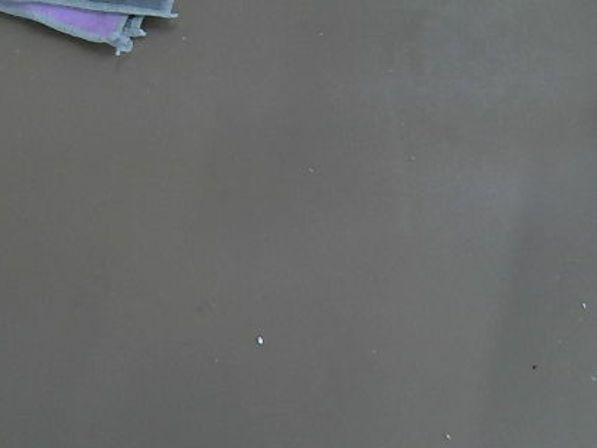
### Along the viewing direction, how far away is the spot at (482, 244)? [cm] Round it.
It's roughly 38 cm from the lens.

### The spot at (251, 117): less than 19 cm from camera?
No.

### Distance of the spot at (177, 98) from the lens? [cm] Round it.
The camera is 41 cm from the spot at (177, 98).

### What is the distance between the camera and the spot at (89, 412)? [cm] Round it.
It's about 37 cm away.

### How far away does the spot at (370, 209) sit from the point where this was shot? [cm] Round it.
Approximately 39 cm.

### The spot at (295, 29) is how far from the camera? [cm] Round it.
Roughly 42 cm from the viewpoint.

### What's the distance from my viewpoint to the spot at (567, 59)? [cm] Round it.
It's roughly 40 cm from the lens.

